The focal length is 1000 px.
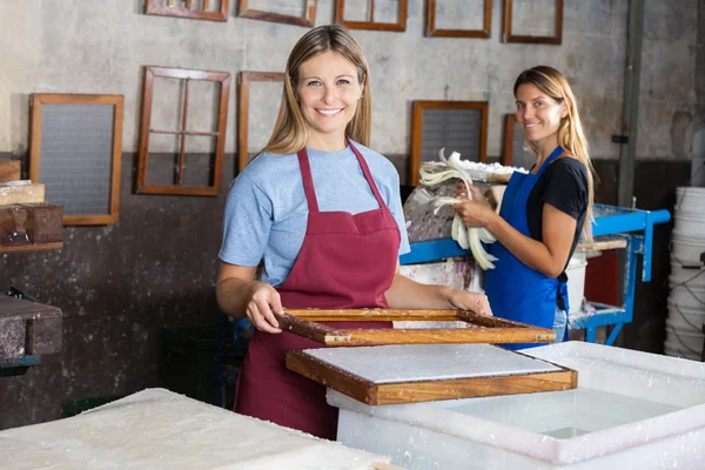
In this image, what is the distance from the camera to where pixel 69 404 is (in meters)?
4.48

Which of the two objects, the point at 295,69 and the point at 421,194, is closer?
the point at 295,69

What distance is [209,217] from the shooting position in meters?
5.36

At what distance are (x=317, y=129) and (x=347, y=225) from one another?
0.26 m

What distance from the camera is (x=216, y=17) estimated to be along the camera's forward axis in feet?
17.0

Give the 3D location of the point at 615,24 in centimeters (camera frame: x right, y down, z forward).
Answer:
(184, -148, 703)

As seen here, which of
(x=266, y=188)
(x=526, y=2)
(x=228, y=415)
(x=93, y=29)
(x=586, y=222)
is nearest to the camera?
(x=228, y=415)

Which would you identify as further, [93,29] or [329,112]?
[93,29]

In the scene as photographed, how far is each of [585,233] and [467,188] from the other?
519mm

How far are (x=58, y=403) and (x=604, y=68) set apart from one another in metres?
4.30

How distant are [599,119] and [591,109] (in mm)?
104

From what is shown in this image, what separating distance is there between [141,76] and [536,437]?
388 cm

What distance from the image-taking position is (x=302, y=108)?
2514 millimetres

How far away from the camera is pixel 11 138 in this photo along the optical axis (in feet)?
15.4

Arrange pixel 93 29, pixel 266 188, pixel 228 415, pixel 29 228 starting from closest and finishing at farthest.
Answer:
1. pixel 228 415
2. pixel 266 188
3. pixel 29 228
4. pixel 93 29

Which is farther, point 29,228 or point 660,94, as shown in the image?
point 660,94

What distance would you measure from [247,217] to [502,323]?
26.8 inches

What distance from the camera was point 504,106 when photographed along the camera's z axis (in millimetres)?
6445

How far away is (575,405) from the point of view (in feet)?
6.62

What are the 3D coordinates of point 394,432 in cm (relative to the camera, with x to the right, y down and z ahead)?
(7, 35, 177)

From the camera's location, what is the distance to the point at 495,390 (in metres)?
1.80

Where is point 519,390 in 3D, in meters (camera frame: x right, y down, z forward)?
(0.30, 0.28, 1.83)

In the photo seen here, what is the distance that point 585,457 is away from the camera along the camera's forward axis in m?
1.57
